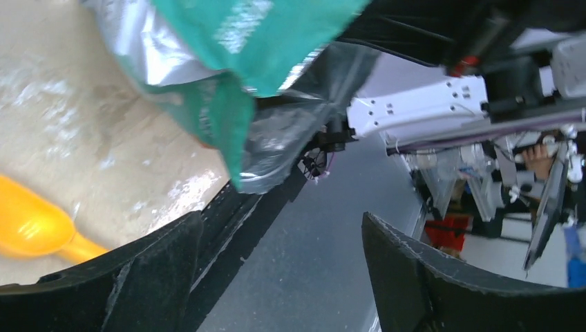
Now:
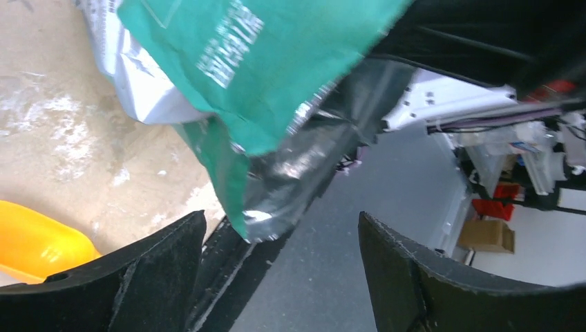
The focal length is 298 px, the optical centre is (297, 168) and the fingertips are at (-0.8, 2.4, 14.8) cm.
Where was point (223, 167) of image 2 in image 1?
[228, 118]
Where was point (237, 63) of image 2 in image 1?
[249, 34]
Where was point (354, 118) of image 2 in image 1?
[331, 98]
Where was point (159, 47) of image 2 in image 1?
[182, 23]
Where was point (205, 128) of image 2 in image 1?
[210, 95]
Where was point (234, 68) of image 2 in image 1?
[247, 37]
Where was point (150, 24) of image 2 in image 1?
[175, 6]
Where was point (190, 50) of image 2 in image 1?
[209, 25]
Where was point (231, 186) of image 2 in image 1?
[234, 133]
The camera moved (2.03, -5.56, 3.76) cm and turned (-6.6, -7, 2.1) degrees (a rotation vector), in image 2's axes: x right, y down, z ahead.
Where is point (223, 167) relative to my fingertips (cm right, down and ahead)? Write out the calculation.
Match in image 1: (228, 118)
Lens distortion: small
Without the rotation = (228, 118) rotated by (6.6, 7, -2.1) degrees = (262, 85)
Shift in y = 85 - 167 = -82 px
Pixels from centre = 85 - 168 = -83 px
Depth = (focal length * move down - pixels from centre * move ahead) / shift = (298 * (-5.56) - (-83) * 3.76) / (-82) = (-1656.88 - (-312.08)) / (-82) = -1344.8 / (-82) = 16.4 cm
Right of the camera = (x - centre x) * depth / focal length = (223 - 297) * 16.4 / 298 = -4.1 cm
Down from the camera = (y - centre y) * depth / focal length = (167 - 168) * 16.4 / 298 = -0.1 cm
Offset = (right, down, depth) - fingertips = (-4.1, -0.1, 16.4) - (-0.8, 2.4, 14.8) = (-3.3, -2.5, 1.6) cm
If I closed now, would that point be between the fingertips? no
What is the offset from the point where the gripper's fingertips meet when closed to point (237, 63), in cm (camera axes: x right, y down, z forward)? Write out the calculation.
Match in image 1: (249, 34)
Lens distortion: small
Without the rotation = (249, 34) rotated by (6.6, 7, -2.1) degrees = (278, -6)
Shift in y = -6 - 63 = -69 px
Pixels from centre = -6 - 168 = -174 px
Depth = (focal length * move down - pixels from centre * move ahead) / shift = (298 * (-5.56) - (-174) * 3.76) / (-69) = (-1656.88 - (-654.24)) / (-69) = -1002.64 / (-69) = 14.5 cm
Right of the camera = (x - centre x) * depth / focal length = (237 - 297) * 14.5 / 298 = -2.9 cm
Down from the camera = (y - centre y) * depth / focal length = (63 - 168) * 14.5 / 298 = -5.1 cm
Offset = (right, down, depth) - fingertips = (-2.9, -5.1, 14.5) - (-0.8, 2.4, 14.8) = (-2.1, -7.5, -0.3) cm
If I closed now, would that point be between the fingertips? no
